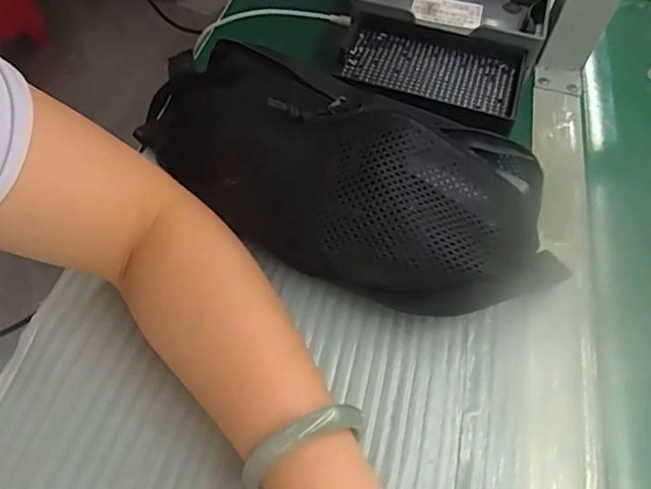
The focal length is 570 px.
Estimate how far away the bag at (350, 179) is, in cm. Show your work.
Endpoints: (147, 113), (569, 271)
Physical size ~ 29.3 cm
Size in the image = sqrt((569 - 147)**2 + (271 - 113)**2) = 451 px
Depth = focal length * physical size / size in the image = 570 * 29.3 / 451 = 37.0 cm
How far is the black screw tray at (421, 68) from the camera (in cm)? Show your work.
Endpoints: (344, 40), (519, 95)
Physical size ~ 14.1 cm
Size in the image = sqrt((519 - 344)**2 + (95 - 40)**2) = 183 px
Depth = focal length * physical size / size in the image = 570 * 14.1 / 183 = 43.9 cm
